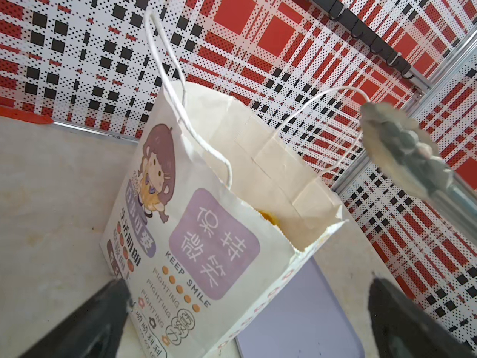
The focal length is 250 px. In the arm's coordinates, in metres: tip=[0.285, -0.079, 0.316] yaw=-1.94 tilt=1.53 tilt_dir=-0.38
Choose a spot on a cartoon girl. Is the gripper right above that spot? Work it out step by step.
Cartoon girl: pixel (156, 175)
Spot straight below the gripper: below the picture
Gap right in the picture ~ -0.052 m
Gap up in the picture ~ 0.158 m
Picture right, in the arm's axes = (cos(yaw), sin(yaw)) = (cos(-1.94), sin(-1.94)) = (-0.361, -0.933)
Picture up, in the arm's axes = (-sin(yaw), cos(yaw)) = (0.933, -0.361)
Move = gap right * picture right + gap up * picture up = -0.052 * (-0.361, -0.933) + 0.158 * (0.933, -0.361) = (0.166, -0.009) m
Target = tip + move = (0.285, -0.079) + (0.166, -0.009) = (0.451, -0.088) m
Distance to move = sqrt(0.166**2 + (-0.009)**2) = 0.166 m
Lined up (within 0.02 m)? 0.166 >= 0.02, so no
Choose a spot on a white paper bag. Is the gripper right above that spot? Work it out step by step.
White paper bag: pixel (203, 260)
Spot straight below the gripper: below the picture
Gap right in the picture ~ 0.018 m
Gap up in the picture ~ 0.105 m
Picture right, in the arm's axes = (cos(yaw), sin(yaw)) = (cos(-1.94), sin(-1.94)) = (-0.361, -0.933)
Picture up, in the arm's axes = (-sin(yaw), cos(yaw)) = (0.933, -0.361)
Move = gap right * picture right + gap up * picture up = 0.018 * (-0.361, -0.933) + 0.105 * (0.933, -0.361) = (0.091, -0.055) m
Target = tip + move = (0.285, -0.079) + (0.091, -0.055) = (0.376, -0.134) m
Distance to move = sqrt(0.091**2 + (-0.055)**2) = 0.106 m
Lined up (within 0.02 m)? 0.106 >= 0.02, so no
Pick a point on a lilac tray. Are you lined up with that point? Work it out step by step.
Lilac tray: pixel (301, 339)
Spot straight below the gripper: below the picture
Gap right in the picture ~ 0.276 m
Gap up in the picture ~ 0.180 m
Picture right, in the arm's axes = (cos(yaw), sin(yaw)) = (cos(-1.94), sin(-1.94)) = (-0.361, -0.933)
Picture up, in the arm's axes = (-sin(yaw), cos(yaw)) = (0.933, -0.361)
Move = gap right * picture right + gap up * picture up = 0.276 * (-0.361, -0.933) + 0.180 * (0.933, -0.361) = (0.068, -0.322) m
Target = tip + move = (0.285, -0.079) + (0.068, -0.322) = (0.353, -0.401) m
Distance to move = sqrt(0.068**2 + (-0.322)**2) = 0.329 m
Lined up (within 0.02 m)? 0.329 >= 0.02, so no
